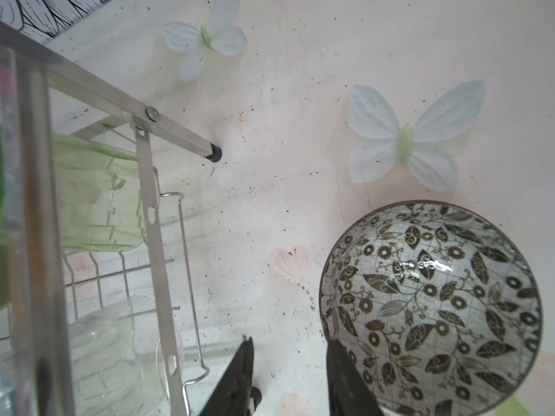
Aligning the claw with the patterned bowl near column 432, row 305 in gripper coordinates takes 10 centimetres to the right and 4 centimetres down.
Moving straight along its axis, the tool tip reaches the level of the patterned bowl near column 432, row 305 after 6 centimetres.
